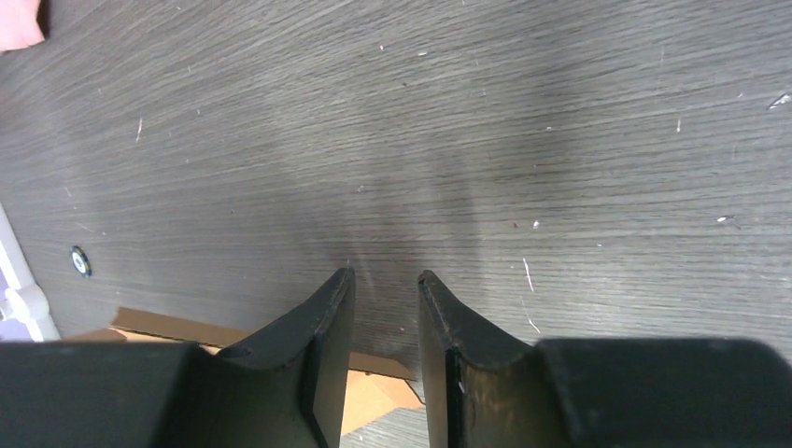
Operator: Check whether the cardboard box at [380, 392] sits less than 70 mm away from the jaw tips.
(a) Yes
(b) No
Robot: b
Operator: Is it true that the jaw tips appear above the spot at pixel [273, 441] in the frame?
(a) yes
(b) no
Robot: a
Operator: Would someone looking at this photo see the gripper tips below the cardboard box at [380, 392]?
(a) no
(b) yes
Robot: a
